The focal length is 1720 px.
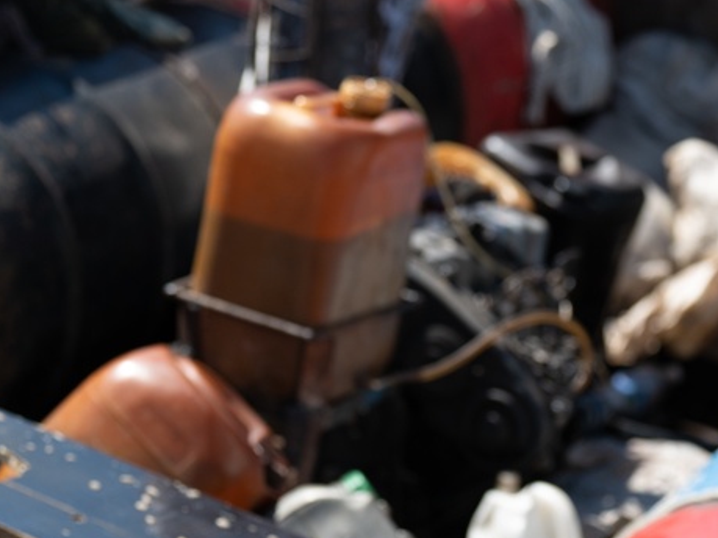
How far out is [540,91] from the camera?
25.6ft

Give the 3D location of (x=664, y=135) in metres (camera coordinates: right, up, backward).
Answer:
(1.46, 0.64, -8.16)

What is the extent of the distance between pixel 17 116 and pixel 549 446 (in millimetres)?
2010

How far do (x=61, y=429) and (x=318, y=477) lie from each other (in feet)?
2.49

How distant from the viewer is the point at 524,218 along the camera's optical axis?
597 centimetres

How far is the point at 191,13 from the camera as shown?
6.93m

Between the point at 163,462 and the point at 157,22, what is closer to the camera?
the point at 163,462

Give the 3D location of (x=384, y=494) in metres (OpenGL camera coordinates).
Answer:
(0.08, -0.70, -5.29)

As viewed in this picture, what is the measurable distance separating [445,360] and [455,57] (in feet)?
7.78

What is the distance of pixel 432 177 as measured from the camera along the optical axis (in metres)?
6.21

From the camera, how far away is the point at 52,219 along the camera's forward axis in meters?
5.51

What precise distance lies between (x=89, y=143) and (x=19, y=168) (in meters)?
0.33

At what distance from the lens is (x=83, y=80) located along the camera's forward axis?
5988mm

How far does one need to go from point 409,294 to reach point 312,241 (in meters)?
0.60

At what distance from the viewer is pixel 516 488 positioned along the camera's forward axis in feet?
17.6

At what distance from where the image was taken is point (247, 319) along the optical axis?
4.84 metres

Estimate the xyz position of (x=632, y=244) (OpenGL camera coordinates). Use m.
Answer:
(1.11, 0.10, -6.94)

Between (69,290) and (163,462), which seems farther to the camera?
(69,290)

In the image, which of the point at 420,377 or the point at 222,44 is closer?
the point at 420,377

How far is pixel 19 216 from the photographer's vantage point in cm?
540

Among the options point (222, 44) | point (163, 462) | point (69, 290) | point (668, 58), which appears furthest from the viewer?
point (668, 58)

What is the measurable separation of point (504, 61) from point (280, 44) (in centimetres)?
186

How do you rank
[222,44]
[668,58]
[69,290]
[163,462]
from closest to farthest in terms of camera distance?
1. [163,462]
2. [69,290]
3. [222,44]
4. [668,58]
